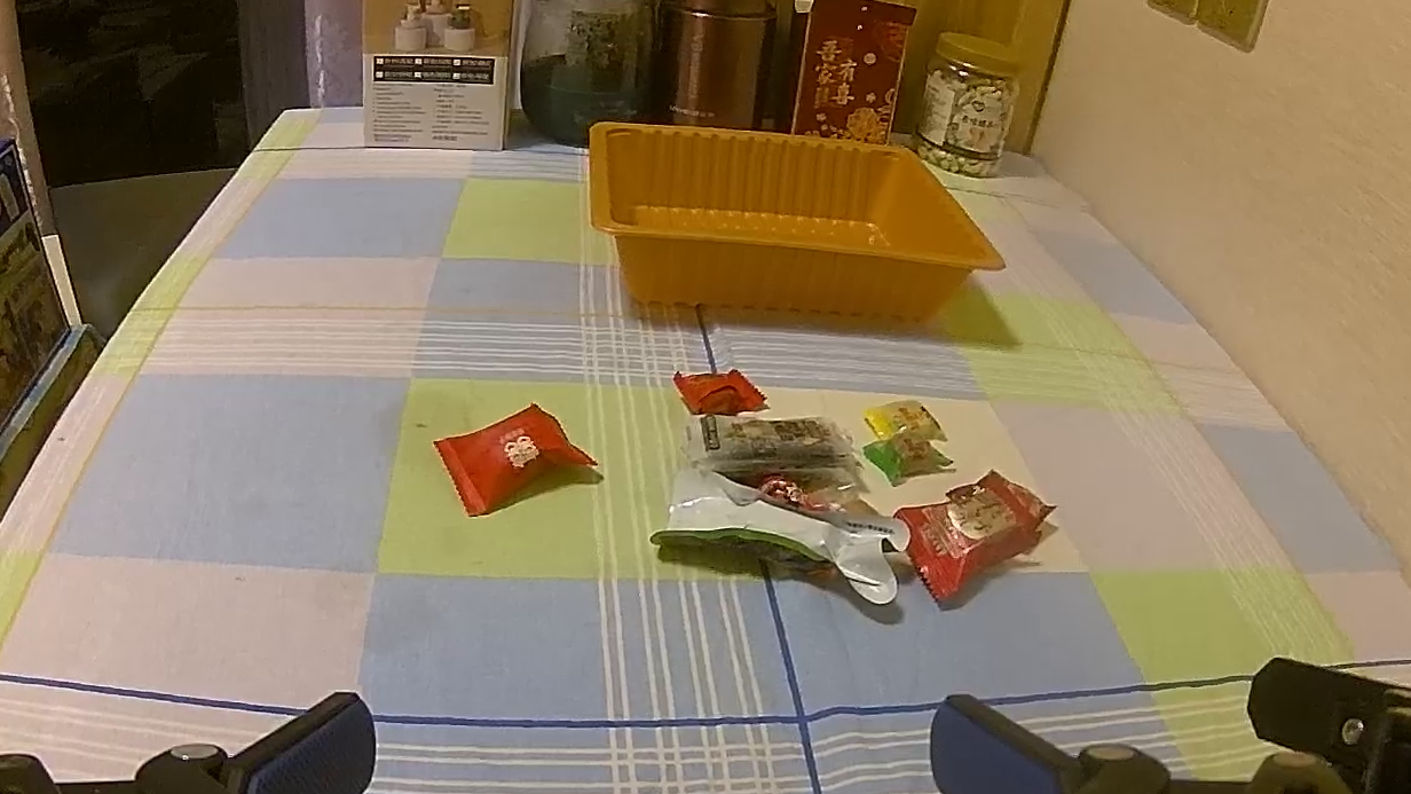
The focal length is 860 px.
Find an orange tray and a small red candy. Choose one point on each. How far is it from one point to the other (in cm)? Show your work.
Orange tray: at (736, 246), depth ~ 50.2 cm
Small red candy: at (489, 464), depth ~ 39.5 cm
Offset in the image plane ~ 18.6 cm
Depth offset = 50.2 - 39.5 = 10.7 cm
Total distance = sqrt(offset in the image plane**2 + depth offset**2) = sqrt(18.6**2 + 10.7**2) = 21.5 cm
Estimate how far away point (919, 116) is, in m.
0.85
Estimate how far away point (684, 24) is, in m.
0.70
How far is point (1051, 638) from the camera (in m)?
0.37
